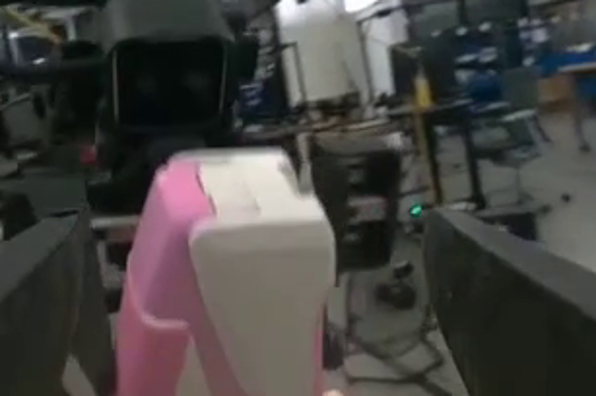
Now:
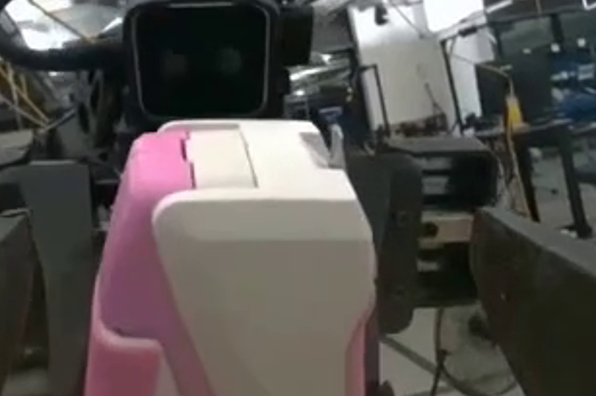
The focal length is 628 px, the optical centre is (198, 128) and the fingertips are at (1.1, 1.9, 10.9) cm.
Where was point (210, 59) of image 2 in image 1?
[176, 81]
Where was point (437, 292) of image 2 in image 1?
[355, 261]
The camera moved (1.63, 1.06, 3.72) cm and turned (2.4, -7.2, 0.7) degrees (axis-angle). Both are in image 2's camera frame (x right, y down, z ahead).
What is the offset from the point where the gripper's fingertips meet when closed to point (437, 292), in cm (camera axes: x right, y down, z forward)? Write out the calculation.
Match in image 1: (355, 261)
Lens distortion: small
With the camera's turn undone = (355, 261) rotated by (-2.4, 7.2, -0.7) degrees = (446, 292)
Shift in x = 446 - 437 = 9 px, too small to triangulate
Depth ≈ 21.1 cm
Right of the camera = (x - centre x) × depth / focal length = (437 - 198) × 21.1 / 628 = 8.0 cm
Down from the camera = (y - centre y) × depth / focal length = (292 - 128) × 21.1 / 628 = 5.5 cm
From the fingertips = (right, down, depth) - fingertips = (8.0, 5.5, 21.1) - (1.1, 1.9, 10.9) = (6.9, 3.6, 10.2) cm
Between the fingers? no
